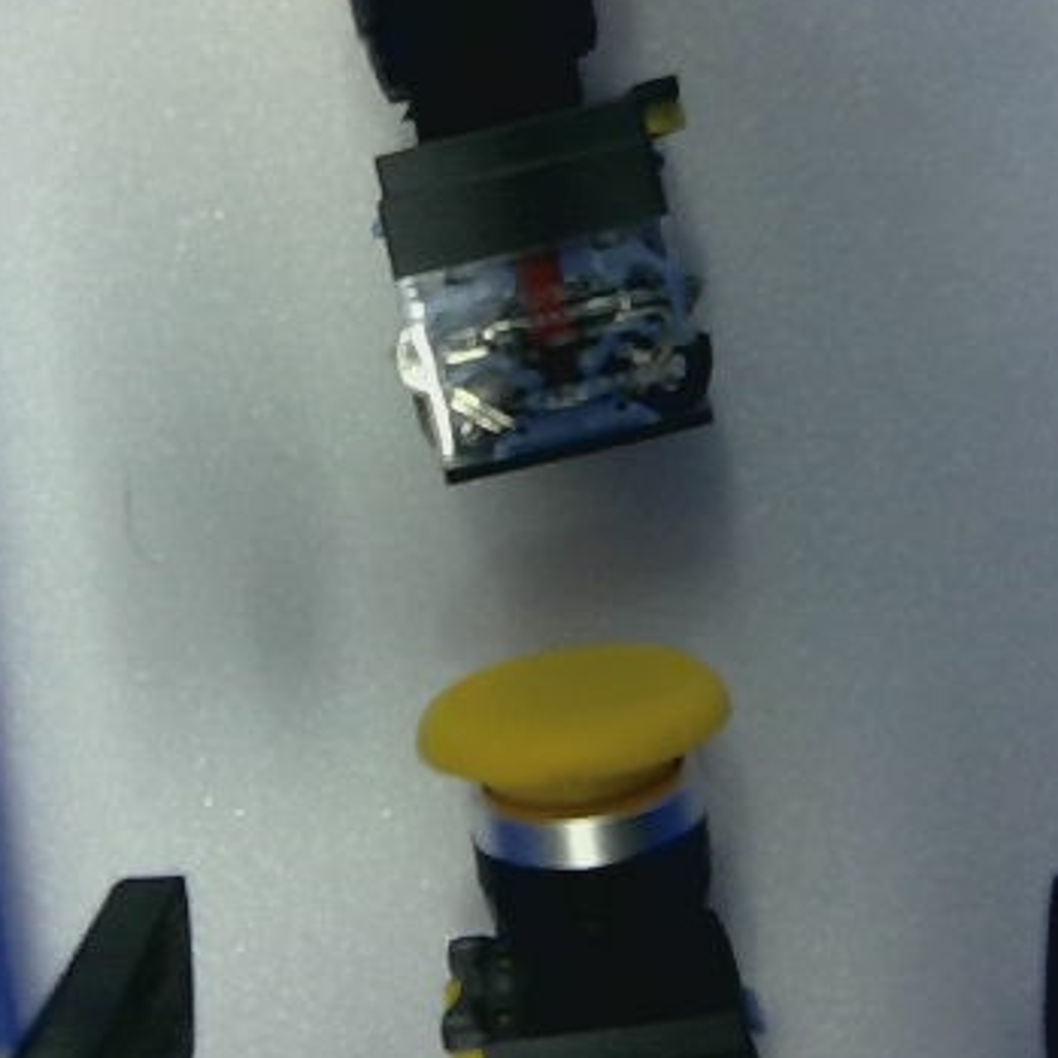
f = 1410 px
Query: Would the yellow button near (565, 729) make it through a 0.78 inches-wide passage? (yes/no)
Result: no
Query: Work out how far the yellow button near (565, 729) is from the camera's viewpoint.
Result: Its depth is about 0.169 meters.
